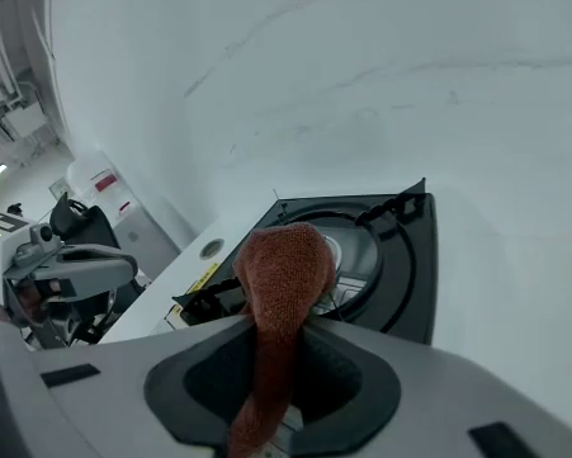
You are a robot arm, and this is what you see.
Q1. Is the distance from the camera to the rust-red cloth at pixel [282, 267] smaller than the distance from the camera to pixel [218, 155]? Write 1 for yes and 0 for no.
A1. 1

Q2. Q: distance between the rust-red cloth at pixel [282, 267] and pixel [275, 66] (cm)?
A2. 24.4 centimeters

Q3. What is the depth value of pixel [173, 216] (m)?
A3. 0.836 meters

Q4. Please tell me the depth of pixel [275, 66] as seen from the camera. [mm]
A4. 196 millimeters

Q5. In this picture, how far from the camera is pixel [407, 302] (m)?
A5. 0.110 meters

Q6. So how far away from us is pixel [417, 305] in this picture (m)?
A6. 0.106 meters

